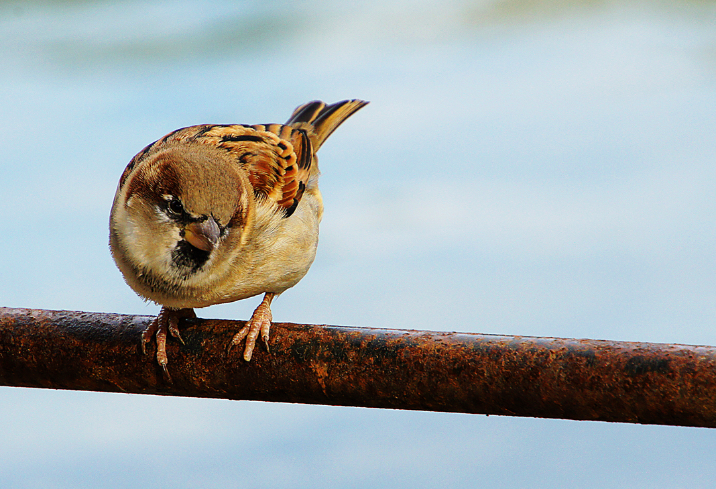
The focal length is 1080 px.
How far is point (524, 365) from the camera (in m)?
0.236
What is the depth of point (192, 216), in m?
0.289
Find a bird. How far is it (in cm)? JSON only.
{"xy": [221, 216], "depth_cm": 29.3}
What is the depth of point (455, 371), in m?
0.241
